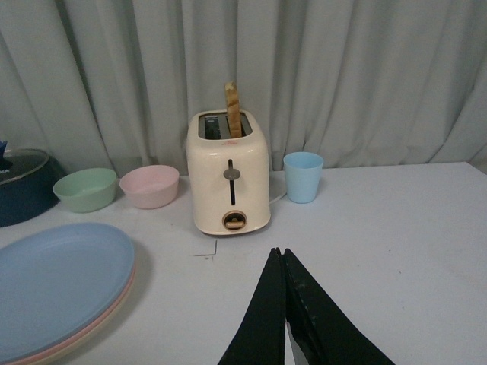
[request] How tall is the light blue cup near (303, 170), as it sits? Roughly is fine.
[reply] It stands 8 cm high.
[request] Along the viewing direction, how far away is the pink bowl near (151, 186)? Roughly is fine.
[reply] Approximately 67 cm.
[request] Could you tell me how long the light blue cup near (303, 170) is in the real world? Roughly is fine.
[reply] Somewhere around 10 cm.
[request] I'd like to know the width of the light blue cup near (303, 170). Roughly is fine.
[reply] 7 cm, roughly.
